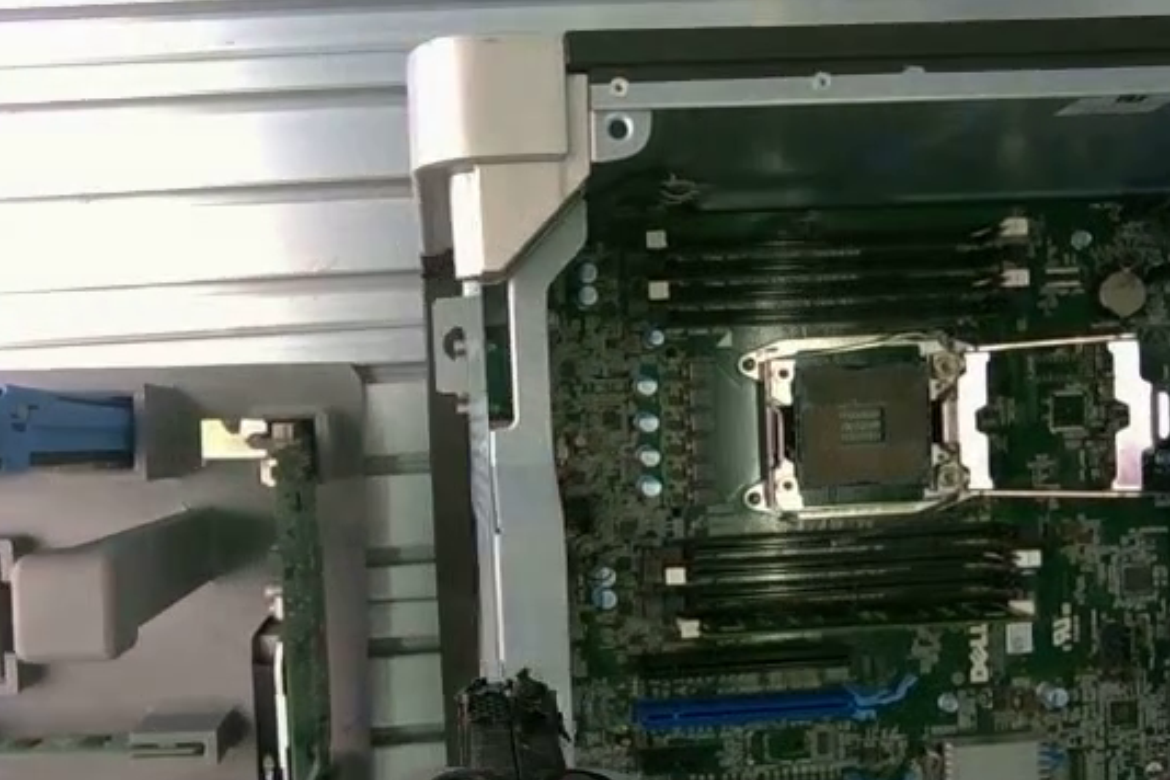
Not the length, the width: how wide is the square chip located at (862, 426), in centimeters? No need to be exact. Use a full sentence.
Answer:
The width of the square chip located at (862, 426) is 6 cm.
